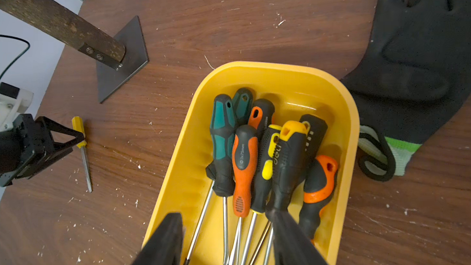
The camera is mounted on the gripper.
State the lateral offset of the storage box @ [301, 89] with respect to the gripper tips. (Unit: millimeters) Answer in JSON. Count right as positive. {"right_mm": 79}
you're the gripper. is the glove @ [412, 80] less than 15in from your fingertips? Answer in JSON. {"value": true}
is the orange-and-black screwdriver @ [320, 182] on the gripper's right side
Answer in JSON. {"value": true}
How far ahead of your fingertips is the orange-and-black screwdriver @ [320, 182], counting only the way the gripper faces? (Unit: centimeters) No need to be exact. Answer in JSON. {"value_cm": 9}
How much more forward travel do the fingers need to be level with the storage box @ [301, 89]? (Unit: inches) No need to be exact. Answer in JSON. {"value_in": 6}
